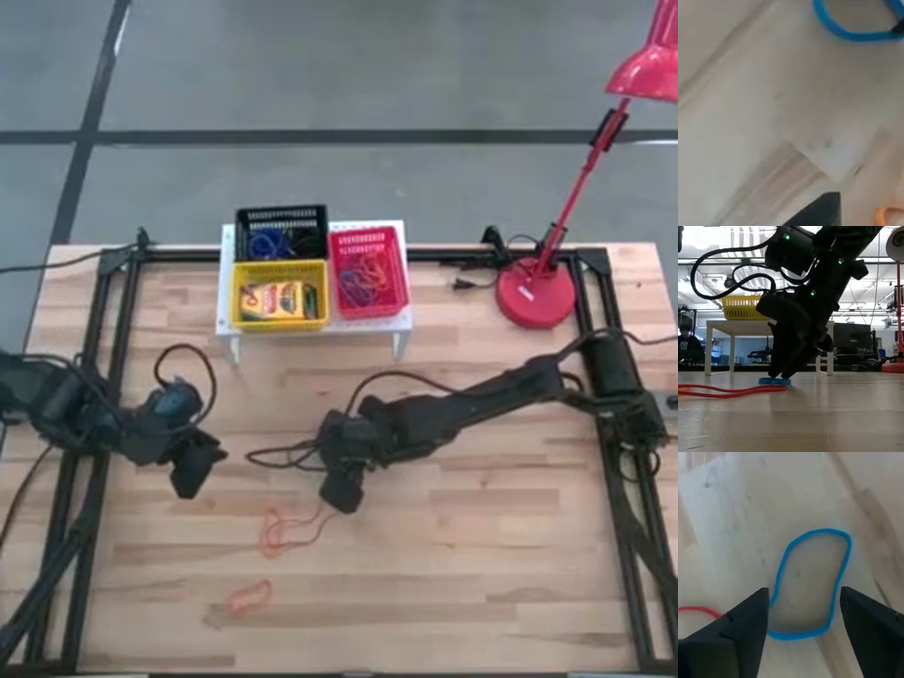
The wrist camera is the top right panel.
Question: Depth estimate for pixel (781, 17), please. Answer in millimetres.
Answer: About 283 mm.

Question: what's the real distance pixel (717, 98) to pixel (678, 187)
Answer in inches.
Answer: 2.0 in or so.

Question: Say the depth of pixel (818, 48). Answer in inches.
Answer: Close to 11.3 in.

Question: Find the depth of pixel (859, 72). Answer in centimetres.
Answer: 29.1 cm from the camera.

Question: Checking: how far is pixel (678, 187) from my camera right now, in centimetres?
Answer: Close to 23.9 cm.

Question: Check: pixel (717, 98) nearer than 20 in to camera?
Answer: yep

